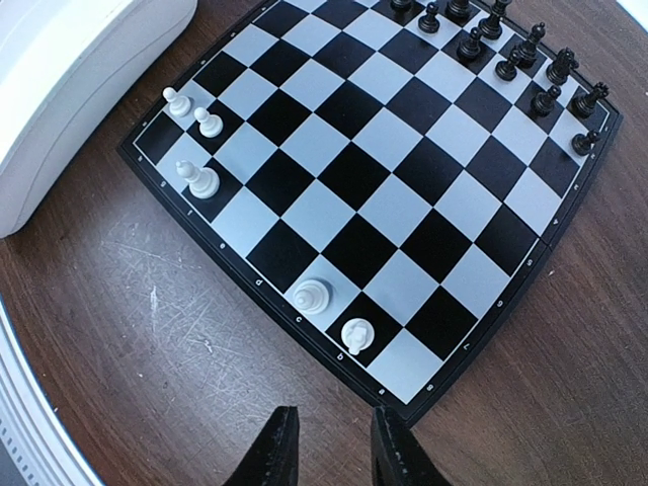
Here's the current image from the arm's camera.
Input: Find the depth of pixel (123, 381). Report lengths in cm. Format: JSON
Output: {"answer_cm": 21.1}
Input: How far back from the lens is pixel (433, 336) (cm)? Format: JSON
Output: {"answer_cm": 18.3}
Input: what is distance of pixel (219, 146) to the camera
Report lengths in cm. Format: JSON
Output: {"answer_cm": 21.0}
Input: Can you tell how far pixel (495, 289) is from the camera (cm)? Format: JSON
Output: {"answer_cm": 18.3}
Input: How far does pixel (378, 391) lie from the point of view of this shot (cm)? Format: JSON
Output: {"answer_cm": 18.2}
